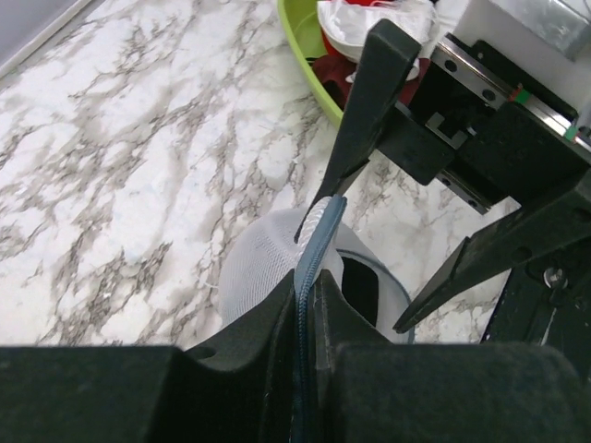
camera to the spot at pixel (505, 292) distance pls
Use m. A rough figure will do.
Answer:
0.47
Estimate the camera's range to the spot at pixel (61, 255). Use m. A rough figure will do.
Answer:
0.49
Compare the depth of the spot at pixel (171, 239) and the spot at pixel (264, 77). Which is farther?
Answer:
spot at pixel (264, 77)
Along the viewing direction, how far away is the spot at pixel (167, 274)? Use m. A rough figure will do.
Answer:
0.48
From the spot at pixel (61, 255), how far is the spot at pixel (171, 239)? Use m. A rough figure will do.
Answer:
0.13
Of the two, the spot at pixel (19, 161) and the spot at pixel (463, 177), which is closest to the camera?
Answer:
spot at pixel (463, 177)
